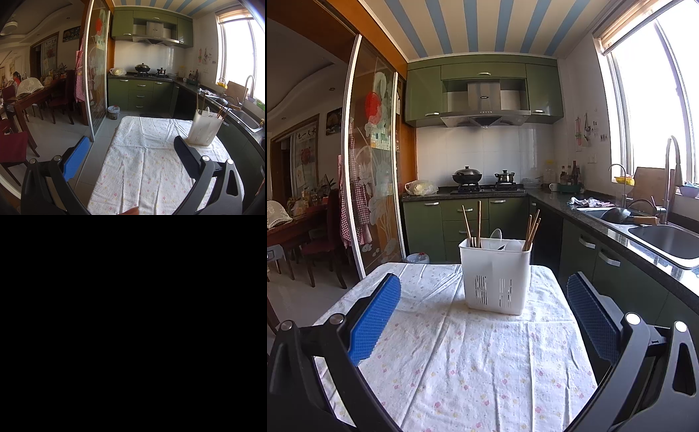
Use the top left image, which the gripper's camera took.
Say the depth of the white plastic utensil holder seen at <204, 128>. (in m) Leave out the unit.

0.36

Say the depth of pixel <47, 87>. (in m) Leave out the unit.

1.34

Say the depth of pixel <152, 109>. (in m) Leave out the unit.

2.14

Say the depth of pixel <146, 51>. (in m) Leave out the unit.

2.11

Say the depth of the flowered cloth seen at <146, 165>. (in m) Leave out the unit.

0.32

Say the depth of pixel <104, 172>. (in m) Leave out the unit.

0.28

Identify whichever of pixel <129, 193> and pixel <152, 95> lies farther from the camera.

pixel <152, 95>

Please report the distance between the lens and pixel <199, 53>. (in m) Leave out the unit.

1.53

